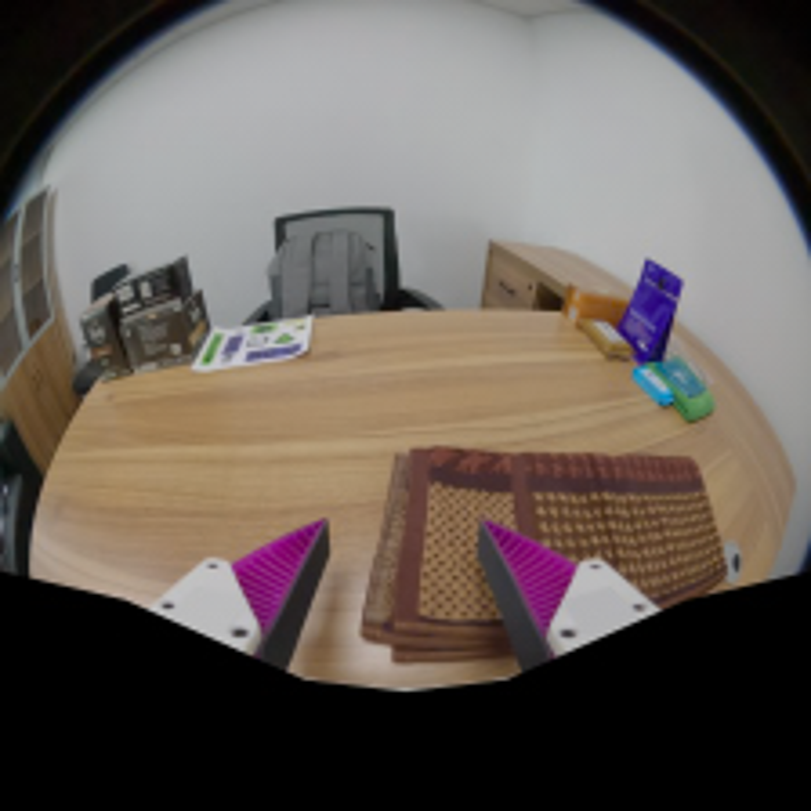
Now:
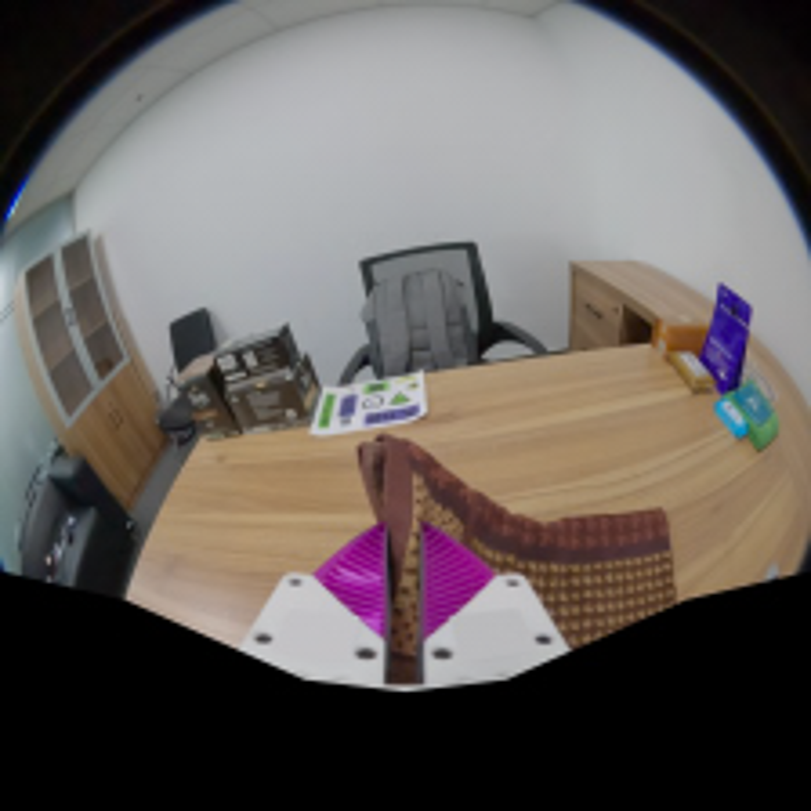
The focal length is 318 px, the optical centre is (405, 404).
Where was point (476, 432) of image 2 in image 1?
[357, 370]
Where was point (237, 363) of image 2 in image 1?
[133, 294]
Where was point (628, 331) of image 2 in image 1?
[539, 305]
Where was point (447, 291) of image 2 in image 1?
[355, 252]
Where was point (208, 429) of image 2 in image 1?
[102, 367]
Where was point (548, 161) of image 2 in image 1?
[488, 146]
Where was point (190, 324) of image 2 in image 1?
[109, 280]
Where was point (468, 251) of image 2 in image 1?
[385, 218]
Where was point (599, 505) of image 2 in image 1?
[491, 447]
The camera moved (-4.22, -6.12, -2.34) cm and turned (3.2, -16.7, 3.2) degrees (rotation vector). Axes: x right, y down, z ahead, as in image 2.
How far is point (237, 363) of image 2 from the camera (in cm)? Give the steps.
Same point in image 1: (133, 294)
Lens distortion: too large to triangulate
Depth by eye ≈ 45.6 cm
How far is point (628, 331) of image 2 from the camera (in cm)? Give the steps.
Same point in image 1: (539, 305)
Lens distortion: too large to triangulate
Depth by eye ≈ 84.2 cm
